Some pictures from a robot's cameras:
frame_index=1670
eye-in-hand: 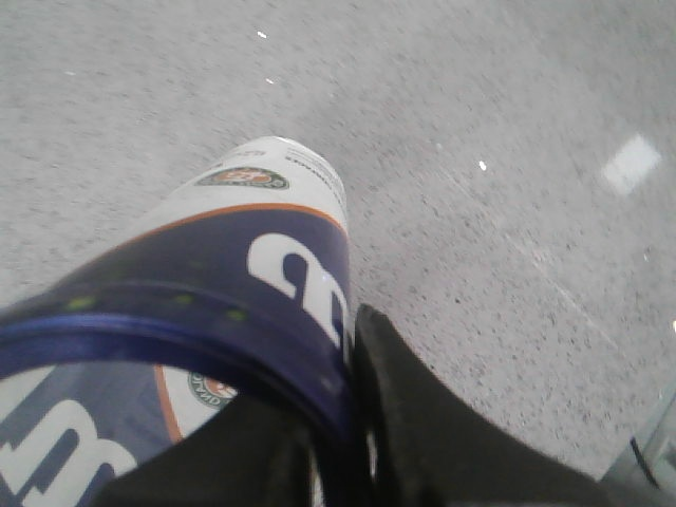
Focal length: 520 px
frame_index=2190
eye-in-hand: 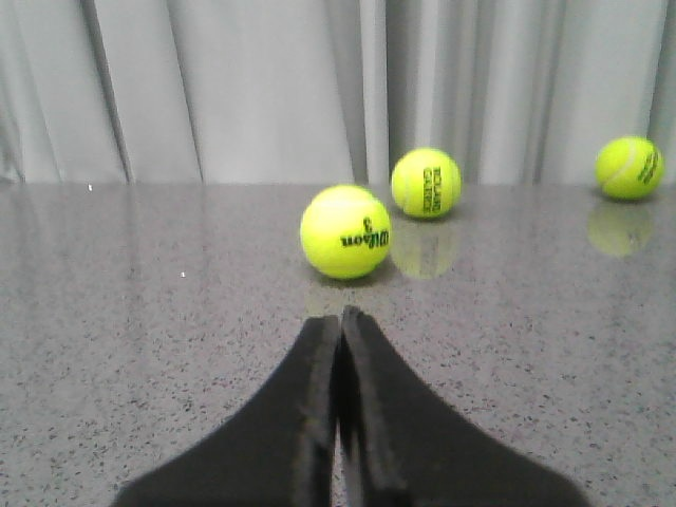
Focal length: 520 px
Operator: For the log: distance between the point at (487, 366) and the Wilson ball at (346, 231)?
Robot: 12.6 centimetres
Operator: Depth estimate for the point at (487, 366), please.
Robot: 28.2 centimetres
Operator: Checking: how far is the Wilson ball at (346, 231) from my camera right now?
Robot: 35.3 centimetres
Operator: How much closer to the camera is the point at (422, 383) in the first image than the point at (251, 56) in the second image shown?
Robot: 51.4 centimetres
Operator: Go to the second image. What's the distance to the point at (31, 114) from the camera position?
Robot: 63.2 centimetres
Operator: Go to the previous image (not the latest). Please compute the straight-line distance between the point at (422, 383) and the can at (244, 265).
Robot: 4.0 centimetres
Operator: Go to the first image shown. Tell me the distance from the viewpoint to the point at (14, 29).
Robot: 35.6 centimetres
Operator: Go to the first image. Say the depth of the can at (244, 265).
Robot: 10.1 centimetres
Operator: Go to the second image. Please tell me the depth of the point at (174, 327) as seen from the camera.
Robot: 32.4 centimetres
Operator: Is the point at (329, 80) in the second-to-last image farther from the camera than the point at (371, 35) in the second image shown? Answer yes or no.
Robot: no
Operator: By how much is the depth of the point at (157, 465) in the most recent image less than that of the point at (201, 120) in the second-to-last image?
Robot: 13.8 centimetres
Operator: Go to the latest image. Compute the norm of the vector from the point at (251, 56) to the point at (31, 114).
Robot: 28.0 centimetres
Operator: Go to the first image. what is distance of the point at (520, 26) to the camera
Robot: 42.3 centimetres
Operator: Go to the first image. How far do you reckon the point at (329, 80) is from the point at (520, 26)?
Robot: 17.0 centimetres
